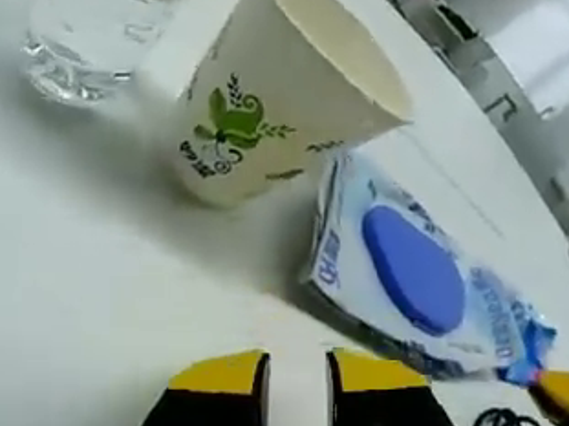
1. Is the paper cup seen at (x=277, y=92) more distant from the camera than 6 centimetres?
yes
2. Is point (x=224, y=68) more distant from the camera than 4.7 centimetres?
yes
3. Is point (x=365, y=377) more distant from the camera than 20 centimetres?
no
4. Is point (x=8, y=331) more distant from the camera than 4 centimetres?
yes
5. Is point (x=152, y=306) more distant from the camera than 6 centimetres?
yes
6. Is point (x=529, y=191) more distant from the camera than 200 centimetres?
no
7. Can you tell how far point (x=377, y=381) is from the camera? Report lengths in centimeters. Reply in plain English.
About 8.1 centimetres.
